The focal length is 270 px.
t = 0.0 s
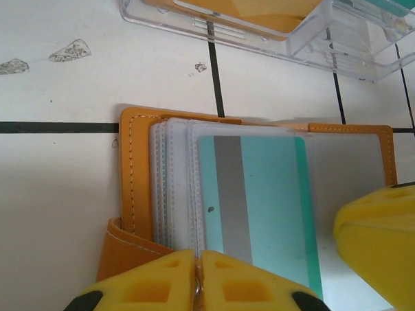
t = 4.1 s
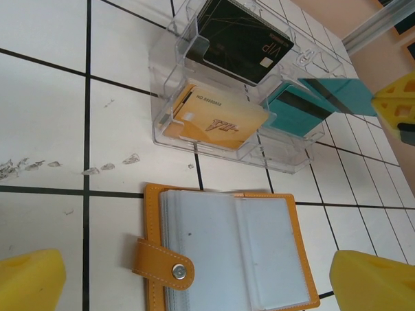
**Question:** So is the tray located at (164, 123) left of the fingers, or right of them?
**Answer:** left

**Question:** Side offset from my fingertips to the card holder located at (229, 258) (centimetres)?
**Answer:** right by 2.7

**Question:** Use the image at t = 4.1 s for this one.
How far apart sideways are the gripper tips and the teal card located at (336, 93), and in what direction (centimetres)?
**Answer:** right by 13.6

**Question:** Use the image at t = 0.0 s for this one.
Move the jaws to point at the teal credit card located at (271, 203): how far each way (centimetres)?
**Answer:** right by 3.3, up by 0.3

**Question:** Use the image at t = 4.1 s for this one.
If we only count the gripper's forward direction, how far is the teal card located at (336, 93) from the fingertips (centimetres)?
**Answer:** 19.7

